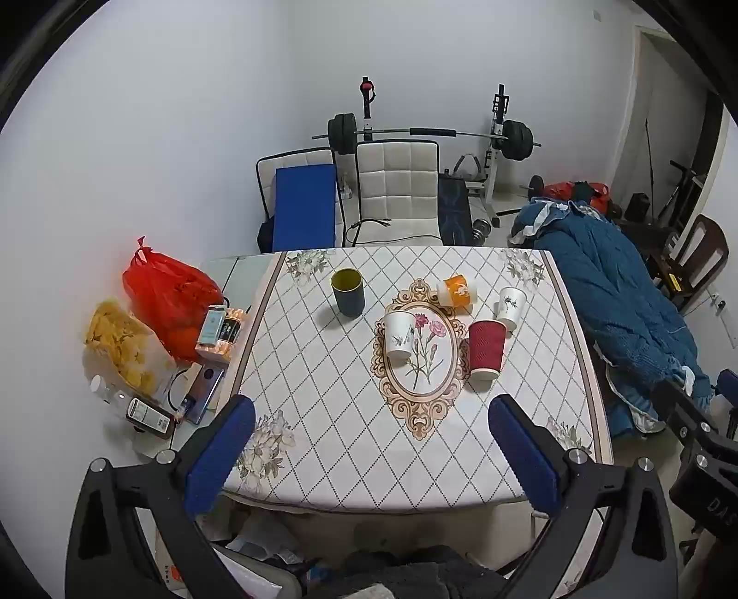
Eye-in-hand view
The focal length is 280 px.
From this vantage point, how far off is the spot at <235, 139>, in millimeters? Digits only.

976

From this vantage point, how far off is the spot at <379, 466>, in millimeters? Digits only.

483

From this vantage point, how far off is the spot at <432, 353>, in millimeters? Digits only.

623

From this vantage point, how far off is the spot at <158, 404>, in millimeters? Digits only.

566

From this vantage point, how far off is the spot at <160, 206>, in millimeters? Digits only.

637

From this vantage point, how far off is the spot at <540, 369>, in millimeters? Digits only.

568

